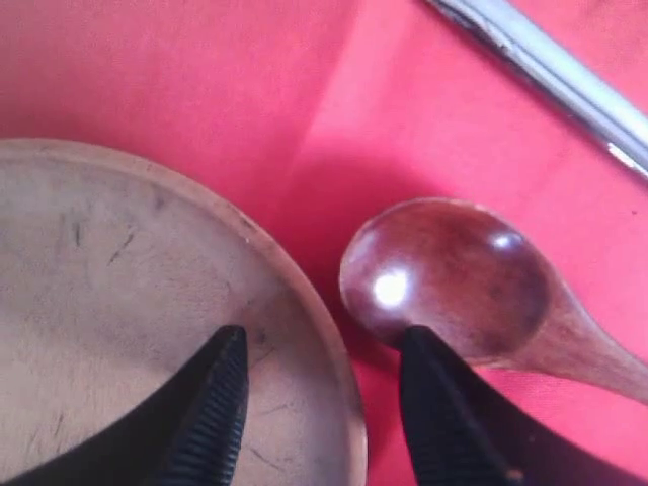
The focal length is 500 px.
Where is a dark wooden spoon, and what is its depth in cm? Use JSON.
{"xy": [437, 263], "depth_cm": 11.8}
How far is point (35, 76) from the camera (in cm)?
12.2
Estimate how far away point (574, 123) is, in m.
0.117
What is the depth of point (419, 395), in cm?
10.1
